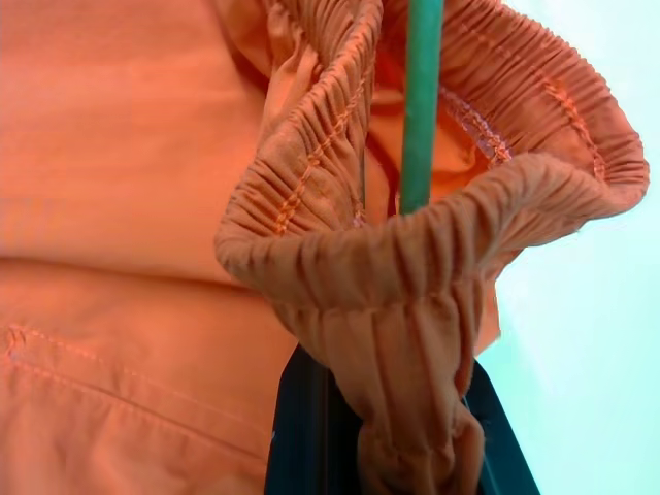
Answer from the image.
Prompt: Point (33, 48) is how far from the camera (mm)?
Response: 135 millimetres

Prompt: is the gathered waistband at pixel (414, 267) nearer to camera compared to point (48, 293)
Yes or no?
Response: yes

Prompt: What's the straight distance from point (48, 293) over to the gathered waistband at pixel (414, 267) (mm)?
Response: 107 millimetres

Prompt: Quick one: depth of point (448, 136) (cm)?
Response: 10.1 centimetres

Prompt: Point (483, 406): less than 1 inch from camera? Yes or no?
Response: no

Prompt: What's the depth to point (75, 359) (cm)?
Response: 10.7 centimetres

